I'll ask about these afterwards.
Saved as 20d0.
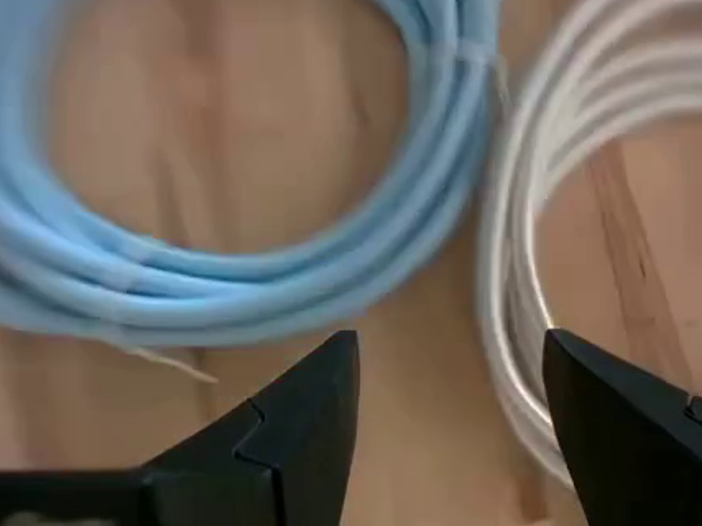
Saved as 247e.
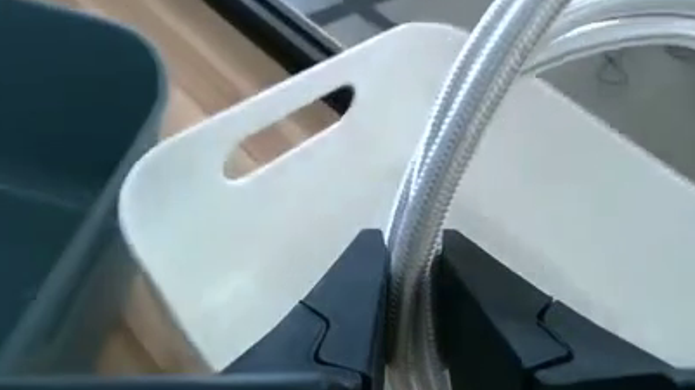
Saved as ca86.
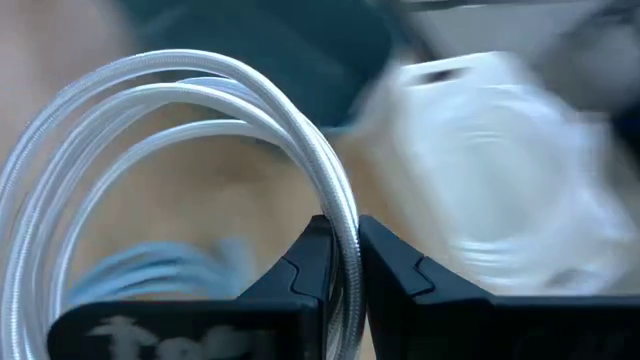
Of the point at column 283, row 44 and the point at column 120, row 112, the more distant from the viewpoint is the point at column 283, row 44.
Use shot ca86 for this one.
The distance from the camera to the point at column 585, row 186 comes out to 0.266 m.
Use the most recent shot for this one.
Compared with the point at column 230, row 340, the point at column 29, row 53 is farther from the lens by 0.205 m.
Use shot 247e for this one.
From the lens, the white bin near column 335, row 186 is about 0.184 m away.
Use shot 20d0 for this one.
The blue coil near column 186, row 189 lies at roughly 0.148 m from the camera.
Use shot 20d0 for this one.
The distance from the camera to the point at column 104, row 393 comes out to 0.145 m.
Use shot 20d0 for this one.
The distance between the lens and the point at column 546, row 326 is 0.142 m.
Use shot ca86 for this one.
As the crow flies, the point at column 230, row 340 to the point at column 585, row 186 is 0.325 m.
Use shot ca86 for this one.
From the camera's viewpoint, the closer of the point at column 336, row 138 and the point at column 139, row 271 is the point at column 139, row 271.
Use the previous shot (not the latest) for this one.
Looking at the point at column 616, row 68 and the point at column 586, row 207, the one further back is the point at column 616, row 68.
